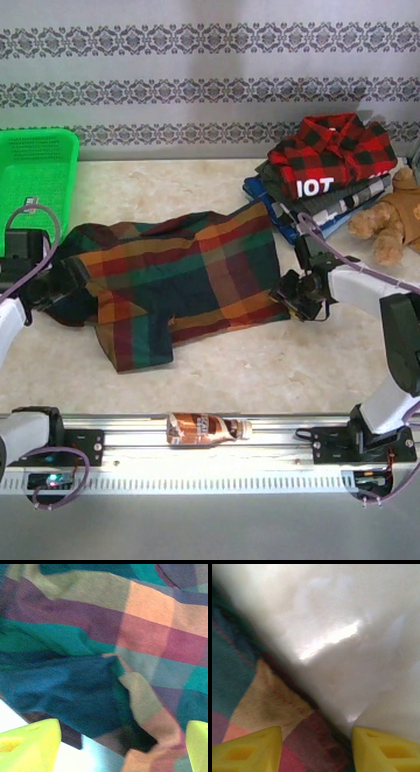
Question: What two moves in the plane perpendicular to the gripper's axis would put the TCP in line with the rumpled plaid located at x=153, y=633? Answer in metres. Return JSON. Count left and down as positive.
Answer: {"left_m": -0.032, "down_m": -0.014}

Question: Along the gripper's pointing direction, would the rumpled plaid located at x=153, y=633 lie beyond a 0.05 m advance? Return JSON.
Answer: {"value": true}

